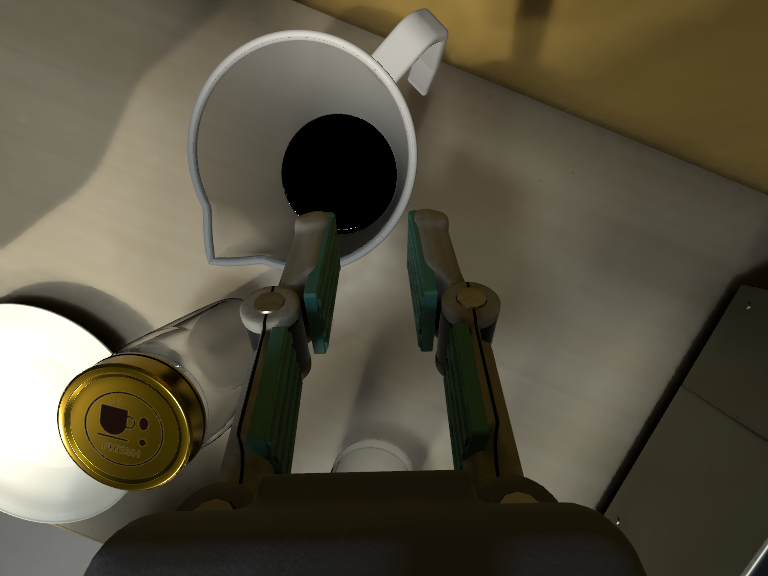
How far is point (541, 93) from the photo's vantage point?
276 millimetres

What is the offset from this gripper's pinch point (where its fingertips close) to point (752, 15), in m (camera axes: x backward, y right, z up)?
(-0.004, 0.131, 0.086)

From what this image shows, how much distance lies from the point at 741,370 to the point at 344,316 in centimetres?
27.3

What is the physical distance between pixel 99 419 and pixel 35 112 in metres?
0.257

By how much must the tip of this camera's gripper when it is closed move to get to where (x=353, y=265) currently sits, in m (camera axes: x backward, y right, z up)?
(-0.183, -0.020, 0.010)

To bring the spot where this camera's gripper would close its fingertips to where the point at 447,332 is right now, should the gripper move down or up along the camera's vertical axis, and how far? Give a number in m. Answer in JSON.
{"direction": "down", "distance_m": 0.019}

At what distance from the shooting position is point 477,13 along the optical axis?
0.208 metres

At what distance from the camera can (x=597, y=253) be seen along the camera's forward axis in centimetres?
30.6

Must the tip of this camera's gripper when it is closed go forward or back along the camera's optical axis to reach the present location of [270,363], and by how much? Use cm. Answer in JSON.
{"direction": "back", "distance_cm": 4.7}

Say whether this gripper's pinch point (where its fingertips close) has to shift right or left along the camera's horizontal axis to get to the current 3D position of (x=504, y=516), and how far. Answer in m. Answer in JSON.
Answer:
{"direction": "right", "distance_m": 0.019}

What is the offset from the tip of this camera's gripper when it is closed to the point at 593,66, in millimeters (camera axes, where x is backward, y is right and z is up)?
(-78, 115, 109)

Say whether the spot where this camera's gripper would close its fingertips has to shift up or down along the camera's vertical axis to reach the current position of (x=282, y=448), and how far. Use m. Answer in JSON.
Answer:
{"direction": "down", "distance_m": 0.043}

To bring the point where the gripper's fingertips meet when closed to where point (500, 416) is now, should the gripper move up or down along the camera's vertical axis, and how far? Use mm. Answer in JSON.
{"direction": "down", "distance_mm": 35}

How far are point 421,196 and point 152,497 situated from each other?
360 millimetres

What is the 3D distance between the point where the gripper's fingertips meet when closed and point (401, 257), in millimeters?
181

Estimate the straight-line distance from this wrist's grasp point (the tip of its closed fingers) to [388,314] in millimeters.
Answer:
191

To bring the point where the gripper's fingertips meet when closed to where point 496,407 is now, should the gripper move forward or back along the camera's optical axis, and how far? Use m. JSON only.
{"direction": "back", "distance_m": 0.056}

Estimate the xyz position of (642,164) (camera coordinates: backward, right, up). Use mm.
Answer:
(-292, 186, 89)

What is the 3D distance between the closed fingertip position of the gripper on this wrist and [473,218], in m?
0.190

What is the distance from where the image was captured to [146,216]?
32.1cm
